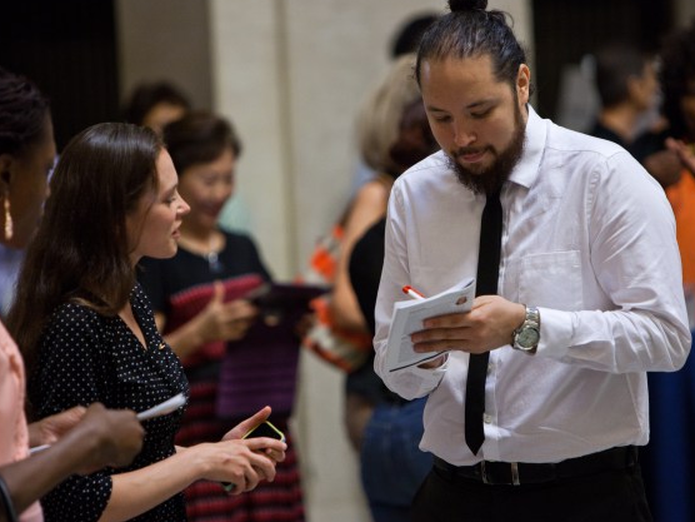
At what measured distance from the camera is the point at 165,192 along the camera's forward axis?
5.63 meters

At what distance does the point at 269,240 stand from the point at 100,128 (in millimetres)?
7518

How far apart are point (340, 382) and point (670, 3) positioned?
19.2 feet

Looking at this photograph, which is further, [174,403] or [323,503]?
[323,503]

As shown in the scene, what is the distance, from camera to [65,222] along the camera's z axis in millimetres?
5462

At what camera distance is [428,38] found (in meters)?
5.77

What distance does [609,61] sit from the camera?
13.4 m

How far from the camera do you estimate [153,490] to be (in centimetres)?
506

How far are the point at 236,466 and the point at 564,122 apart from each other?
11.1 metres

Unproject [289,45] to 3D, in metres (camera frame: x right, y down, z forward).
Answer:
(-0.30, -1.09, 12.90)

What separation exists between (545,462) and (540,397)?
0.49 feet

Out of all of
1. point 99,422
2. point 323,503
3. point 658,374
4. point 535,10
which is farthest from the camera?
point 535,10

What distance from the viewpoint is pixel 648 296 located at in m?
5.42

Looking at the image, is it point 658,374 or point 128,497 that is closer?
point 128,497

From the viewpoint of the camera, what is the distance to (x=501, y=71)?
5650 mm

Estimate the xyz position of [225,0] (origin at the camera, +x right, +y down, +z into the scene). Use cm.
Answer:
(-62, -133, 1297)

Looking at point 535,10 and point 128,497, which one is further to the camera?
point 535,10

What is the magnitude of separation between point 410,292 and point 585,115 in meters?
10.4

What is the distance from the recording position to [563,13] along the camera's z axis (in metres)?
18.1

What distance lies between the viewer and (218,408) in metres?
9.03

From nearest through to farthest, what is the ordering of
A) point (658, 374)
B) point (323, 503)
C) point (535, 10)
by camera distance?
point (658, 374), point (323, 503), point (535, 10)

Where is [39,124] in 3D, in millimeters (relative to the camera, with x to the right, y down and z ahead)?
(-623, -276, 5130)

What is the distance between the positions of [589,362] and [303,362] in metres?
7.44
